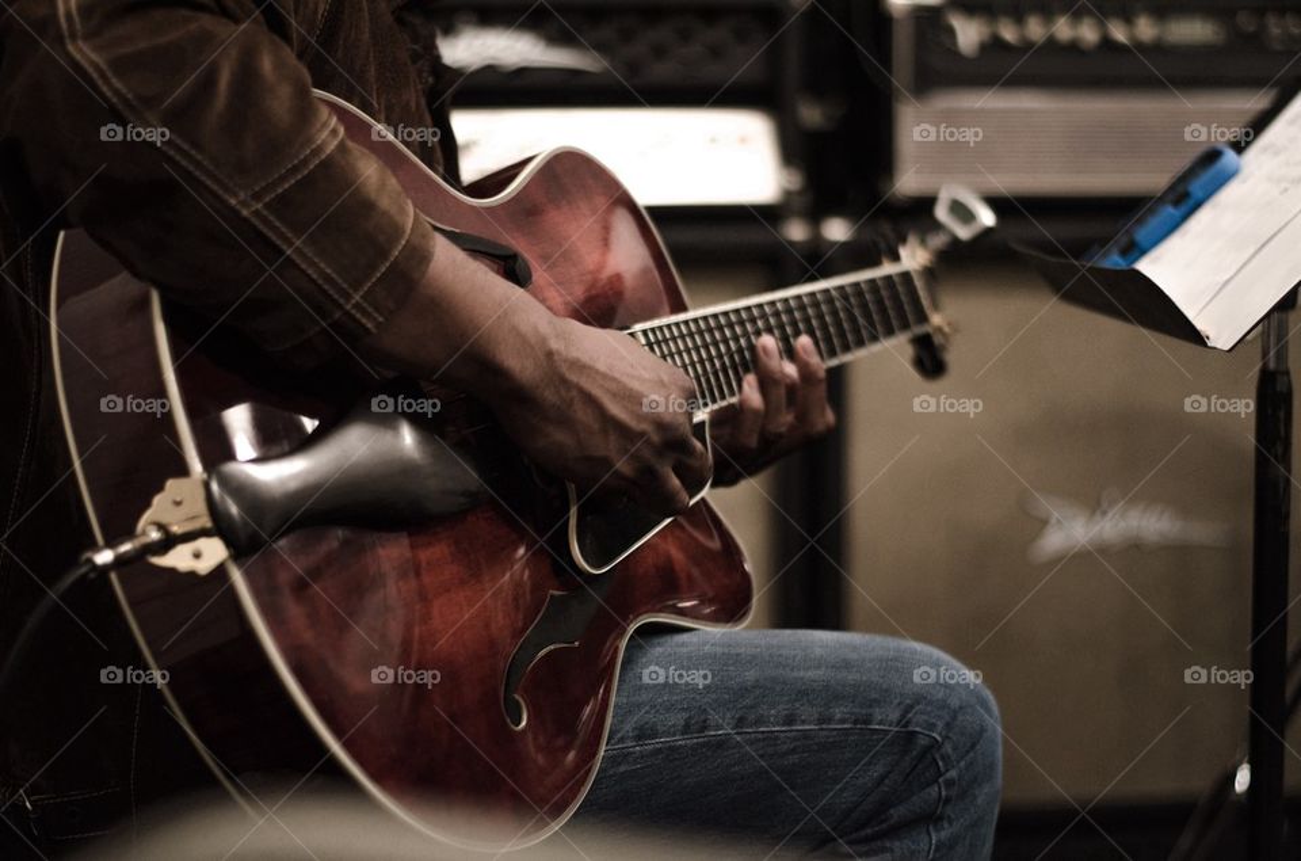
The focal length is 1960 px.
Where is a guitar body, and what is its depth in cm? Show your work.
Position in the image: (365, 602)
Opposite edges: (77, 233), (587, 787)
Span in pixels = √((587 - 77)² + (787 - 233)²) = 753 px
Real span ≈ 44.0 cm
Distance = focal length × real span / span in pixels = 1960 × 44.0 / 753 = 114.5 cm
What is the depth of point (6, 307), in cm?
118.5
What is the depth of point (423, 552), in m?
1.17
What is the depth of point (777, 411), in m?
1.48
